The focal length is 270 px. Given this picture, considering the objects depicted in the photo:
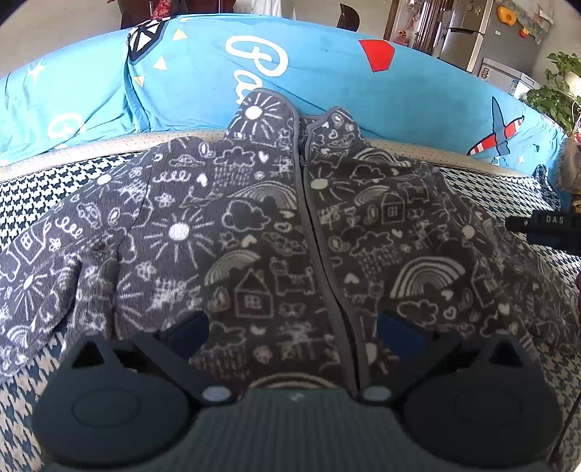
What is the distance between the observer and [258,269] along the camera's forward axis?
191 millimetres

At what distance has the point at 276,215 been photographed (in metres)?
0.230

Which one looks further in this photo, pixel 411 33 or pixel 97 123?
pixel 411 33

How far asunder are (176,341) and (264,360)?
0.072 m

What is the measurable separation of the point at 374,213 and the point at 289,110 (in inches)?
5.32

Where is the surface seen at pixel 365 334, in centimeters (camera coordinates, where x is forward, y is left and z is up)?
(16.6, -4.5, -5.5)

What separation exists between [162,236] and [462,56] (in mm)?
2337

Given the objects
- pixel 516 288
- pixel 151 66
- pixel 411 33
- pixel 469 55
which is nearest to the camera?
pixel 516 288

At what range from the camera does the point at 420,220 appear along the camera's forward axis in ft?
0.799

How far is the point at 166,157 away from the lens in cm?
22.8

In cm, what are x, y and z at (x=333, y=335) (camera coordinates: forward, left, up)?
(16.6, -2.4, -5.4)

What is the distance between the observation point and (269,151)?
0.257 metres

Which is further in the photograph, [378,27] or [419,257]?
[378,27]

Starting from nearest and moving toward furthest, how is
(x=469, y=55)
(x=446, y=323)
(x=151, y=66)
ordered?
(x=446, y=323) → (x=151, y=66) → (x=469, y=55)

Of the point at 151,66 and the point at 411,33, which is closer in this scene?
the point at 151,66

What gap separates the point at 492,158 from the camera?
1.381 ft

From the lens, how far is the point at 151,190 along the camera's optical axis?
0.690 ft

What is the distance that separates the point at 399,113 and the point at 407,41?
462.0cm

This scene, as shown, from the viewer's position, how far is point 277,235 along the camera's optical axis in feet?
0.704

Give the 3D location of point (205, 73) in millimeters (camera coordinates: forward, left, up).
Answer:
(278, 116, 226)

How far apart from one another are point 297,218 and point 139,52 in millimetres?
310

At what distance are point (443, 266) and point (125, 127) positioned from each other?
0.417m

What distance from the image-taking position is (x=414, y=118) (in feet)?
1.178
